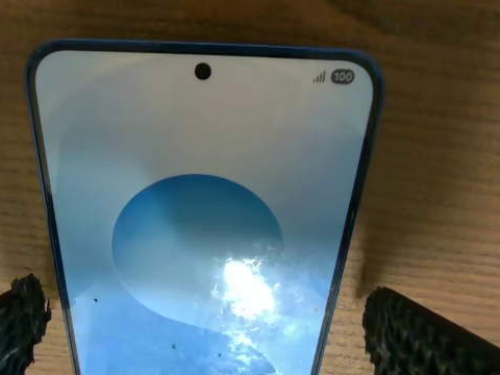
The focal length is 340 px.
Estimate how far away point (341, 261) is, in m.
0.089
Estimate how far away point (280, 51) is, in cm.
7.1
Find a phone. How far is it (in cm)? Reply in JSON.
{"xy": [205, 139], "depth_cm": 7.5}
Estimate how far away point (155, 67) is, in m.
0.070
